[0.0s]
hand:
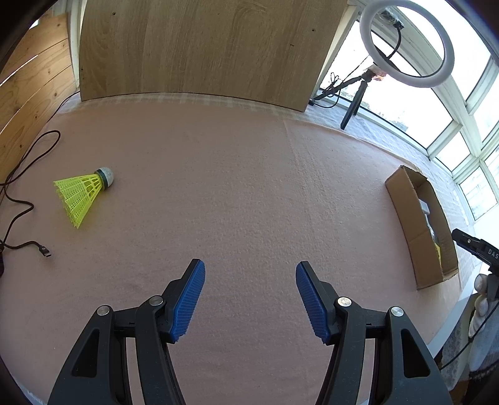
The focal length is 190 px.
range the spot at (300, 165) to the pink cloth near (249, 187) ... 4.1 inches
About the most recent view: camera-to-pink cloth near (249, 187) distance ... 9.8 inches
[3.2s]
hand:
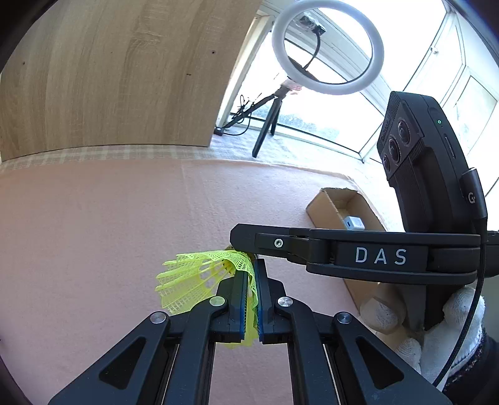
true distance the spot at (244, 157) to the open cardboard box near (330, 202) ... 8.7 inches
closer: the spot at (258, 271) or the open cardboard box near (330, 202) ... the spot at (258, 271)
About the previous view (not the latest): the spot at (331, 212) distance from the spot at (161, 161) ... 9.9 inches
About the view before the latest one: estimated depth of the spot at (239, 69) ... 12.3 inches
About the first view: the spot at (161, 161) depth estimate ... 9.2 inches
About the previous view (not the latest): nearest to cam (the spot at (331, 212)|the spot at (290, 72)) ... the spot at (331, 212)
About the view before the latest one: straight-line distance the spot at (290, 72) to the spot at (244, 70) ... 3.9 inches
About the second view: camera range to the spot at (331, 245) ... 2.8 inches
